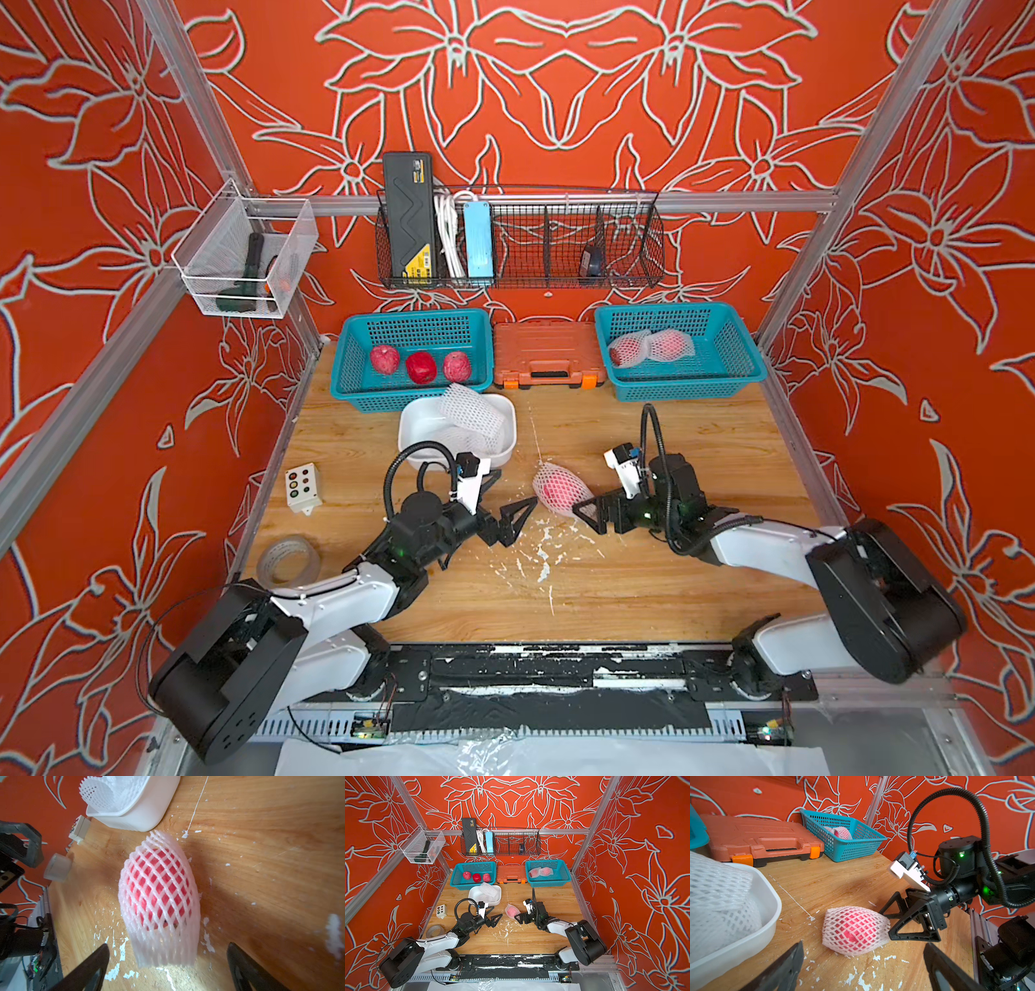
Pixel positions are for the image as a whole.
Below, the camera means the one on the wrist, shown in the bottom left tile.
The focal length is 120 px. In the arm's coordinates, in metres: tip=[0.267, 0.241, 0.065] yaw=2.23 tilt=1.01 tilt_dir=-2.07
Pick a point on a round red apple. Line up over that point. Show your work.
Round red apple: pixel (155, 880)
Spot straight below the gripper: (169, 949)
Offset right in the picture ~ -0.003 m
Offset up in the picture ~ 0.049 m
Picture right, in the arm's axes = (cos(yaw), sin(yaw)) = (cos(2.23), sin(2.23)) = (-0.612, 0.790)
Picture up, in the arm's axes = (-sin(yaw), cos(yaw)) = (-0.790, -0.612)
Move = offset right * picture right + offset up * picture up = -0.003 * (-0.612, 0.790) + 0.049 * (-0.790, -0.612) = (-0.037, -0.032) m
Goal = tip + move = (0.267, 0.241) + (-0.037, -0.032) = (0.230, 0.209) m
Distance to move = sqrt((-0.037)**2 + (-0.032)**2) = 0.049 m
Lined up to begin with (within 0.02 m)? 0.049 >= 0.02, so no
